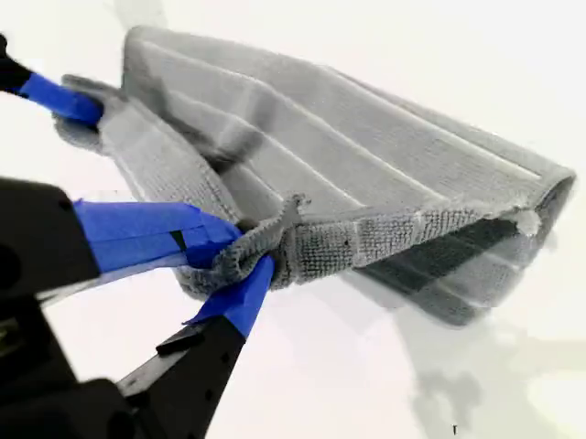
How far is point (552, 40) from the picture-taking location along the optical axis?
184 mm

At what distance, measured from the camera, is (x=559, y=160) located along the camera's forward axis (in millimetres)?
190

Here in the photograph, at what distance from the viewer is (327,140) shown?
9.75 inches

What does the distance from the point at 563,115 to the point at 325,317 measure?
0.565ft

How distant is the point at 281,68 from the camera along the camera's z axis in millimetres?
261

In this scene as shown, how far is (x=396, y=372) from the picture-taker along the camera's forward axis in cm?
24.3

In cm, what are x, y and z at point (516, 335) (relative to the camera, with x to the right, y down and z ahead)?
(11.1, 5.8, 20.9)

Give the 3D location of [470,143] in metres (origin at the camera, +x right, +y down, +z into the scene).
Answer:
(0.086, -0.037, 0.205)

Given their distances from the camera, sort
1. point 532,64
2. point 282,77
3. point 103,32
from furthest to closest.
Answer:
1. point 103,32
2. point 282,77
3. point 532,64

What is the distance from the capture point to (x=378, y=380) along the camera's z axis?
25.0 centimetres

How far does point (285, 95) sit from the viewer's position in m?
0.262

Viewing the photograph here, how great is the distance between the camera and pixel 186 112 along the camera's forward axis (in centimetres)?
31.1

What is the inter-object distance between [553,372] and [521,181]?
94mm

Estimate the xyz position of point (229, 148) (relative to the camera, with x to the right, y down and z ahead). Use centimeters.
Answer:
(-4.7, -4.9, 28.8)

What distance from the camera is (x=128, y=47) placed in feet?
1.105

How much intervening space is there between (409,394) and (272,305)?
4.25 inches

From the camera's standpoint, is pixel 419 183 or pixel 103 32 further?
pixel 103 32

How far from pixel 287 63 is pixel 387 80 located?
0.222 ft

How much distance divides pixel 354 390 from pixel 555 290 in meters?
0.129

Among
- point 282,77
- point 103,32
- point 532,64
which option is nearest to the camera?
point 532,64

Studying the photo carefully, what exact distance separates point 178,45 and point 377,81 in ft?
0.533

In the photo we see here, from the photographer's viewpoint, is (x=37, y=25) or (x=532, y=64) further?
(x=37, y=25)
